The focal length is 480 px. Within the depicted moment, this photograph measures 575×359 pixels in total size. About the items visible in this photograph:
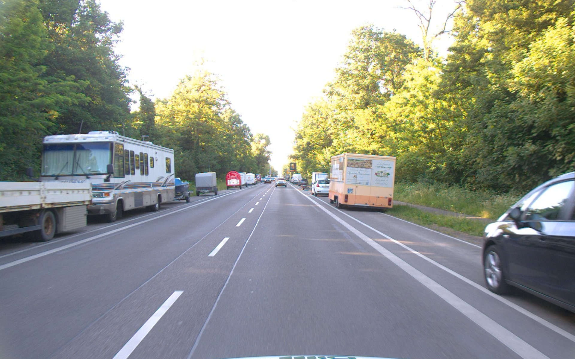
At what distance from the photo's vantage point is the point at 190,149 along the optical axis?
7990 cm

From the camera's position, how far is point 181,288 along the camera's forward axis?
6.68 meters

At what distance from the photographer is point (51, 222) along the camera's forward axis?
1268 cm

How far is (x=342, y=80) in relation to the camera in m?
65.0

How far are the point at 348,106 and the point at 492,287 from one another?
186 ft

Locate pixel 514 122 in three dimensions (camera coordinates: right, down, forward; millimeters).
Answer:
(8831, -2038, 19202)

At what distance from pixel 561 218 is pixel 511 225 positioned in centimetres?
103

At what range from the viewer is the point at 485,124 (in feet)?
71.7

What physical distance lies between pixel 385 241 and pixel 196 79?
6369cm

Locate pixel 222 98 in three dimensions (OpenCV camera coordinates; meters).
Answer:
(-10.30, -10.98, 71.05)

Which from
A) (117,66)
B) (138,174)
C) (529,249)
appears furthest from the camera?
(117,66)

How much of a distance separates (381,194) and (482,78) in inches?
269

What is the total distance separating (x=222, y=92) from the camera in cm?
7435

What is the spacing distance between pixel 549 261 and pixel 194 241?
816 cm

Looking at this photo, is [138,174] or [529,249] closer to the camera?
[529,249]

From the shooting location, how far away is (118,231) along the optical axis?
14.3 metres

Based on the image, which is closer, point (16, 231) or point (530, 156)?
point (16, 231)

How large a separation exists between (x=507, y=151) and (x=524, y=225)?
14.3 m

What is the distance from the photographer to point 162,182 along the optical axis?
79.6 ft

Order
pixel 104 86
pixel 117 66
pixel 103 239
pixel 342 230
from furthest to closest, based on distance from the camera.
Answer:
pixel 117 66 > pixel 104 86 > pixel 342 230 > pixel 103 239

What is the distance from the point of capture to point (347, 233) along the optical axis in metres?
13.4

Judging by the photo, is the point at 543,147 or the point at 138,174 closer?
the point at 543,147

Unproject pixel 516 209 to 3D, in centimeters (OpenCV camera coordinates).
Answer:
(279, 39, 601)
